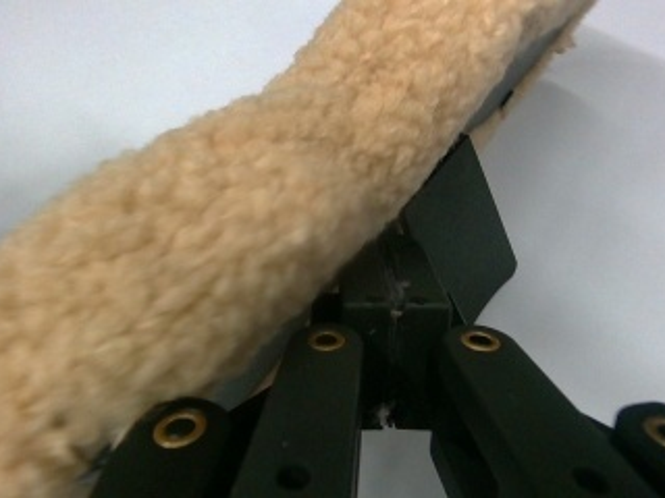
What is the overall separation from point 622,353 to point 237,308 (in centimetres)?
15.0

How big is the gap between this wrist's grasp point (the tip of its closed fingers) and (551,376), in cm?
8.9

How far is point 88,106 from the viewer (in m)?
0.25

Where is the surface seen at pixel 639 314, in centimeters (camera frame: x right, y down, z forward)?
(11.3, 2.4, 16.5)

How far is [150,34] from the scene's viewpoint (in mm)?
287

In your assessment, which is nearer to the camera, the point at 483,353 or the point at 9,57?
the point at 483,353

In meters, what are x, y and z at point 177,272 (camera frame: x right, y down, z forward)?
(-0.027, 0.004, 0.078)

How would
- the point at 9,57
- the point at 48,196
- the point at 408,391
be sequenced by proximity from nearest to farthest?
1. the point at 408,391
2. the point at 48,196
3. the point at 9,57

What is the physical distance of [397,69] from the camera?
0.281 ft

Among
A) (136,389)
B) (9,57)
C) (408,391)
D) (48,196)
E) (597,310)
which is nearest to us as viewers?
(136,389)

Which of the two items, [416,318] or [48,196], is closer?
[416,318]

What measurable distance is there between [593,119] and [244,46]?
19.6 cm

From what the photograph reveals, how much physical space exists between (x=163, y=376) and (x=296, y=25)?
26.4 centimetres

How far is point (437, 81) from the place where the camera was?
86 mm

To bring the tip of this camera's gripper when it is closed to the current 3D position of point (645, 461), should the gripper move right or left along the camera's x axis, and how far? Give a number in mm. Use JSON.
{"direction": "right", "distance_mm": 28}

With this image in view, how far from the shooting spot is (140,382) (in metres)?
0.06

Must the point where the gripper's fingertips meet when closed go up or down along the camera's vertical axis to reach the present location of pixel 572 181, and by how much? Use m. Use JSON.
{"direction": "up", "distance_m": 0.036}

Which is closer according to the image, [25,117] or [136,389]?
[136,389]

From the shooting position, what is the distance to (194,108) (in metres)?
0.25

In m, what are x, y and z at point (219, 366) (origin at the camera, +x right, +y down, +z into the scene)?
(-0.017, 0.017, 0.067)

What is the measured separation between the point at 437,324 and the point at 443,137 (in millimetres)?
38

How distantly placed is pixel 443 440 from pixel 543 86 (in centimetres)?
21.4

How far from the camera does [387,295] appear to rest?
79mm

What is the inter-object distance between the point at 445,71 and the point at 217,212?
5.1cm

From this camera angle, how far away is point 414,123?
0.279 feet

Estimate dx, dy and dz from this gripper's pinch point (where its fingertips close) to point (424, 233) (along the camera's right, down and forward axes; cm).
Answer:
(1.5, -1.0, 0.4)

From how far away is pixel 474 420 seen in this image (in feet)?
0.20
